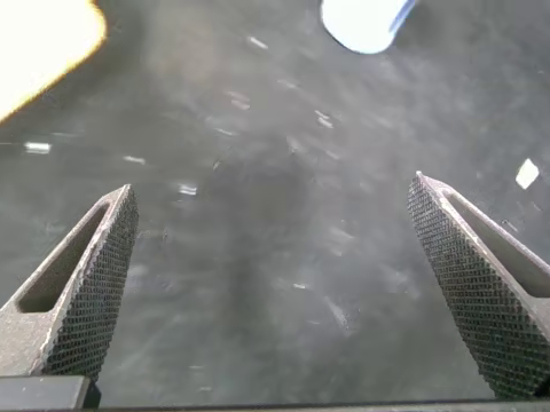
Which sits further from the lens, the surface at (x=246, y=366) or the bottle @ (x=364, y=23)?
The bottle @ (x=364, y=23).

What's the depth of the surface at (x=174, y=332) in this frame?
It's about 19.2 centimeters away.

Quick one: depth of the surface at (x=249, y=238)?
I'd say 21.5 centimeters.

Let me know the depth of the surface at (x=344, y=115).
It's about 25.4 centimeters away.

